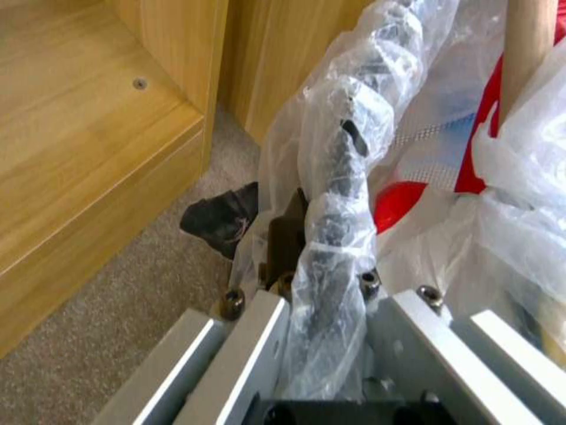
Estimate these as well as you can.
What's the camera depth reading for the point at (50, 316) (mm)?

289

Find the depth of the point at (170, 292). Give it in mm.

337

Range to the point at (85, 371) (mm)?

280

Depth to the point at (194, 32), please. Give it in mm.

290

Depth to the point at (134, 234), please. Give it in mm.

341

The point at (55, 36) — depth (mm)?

317

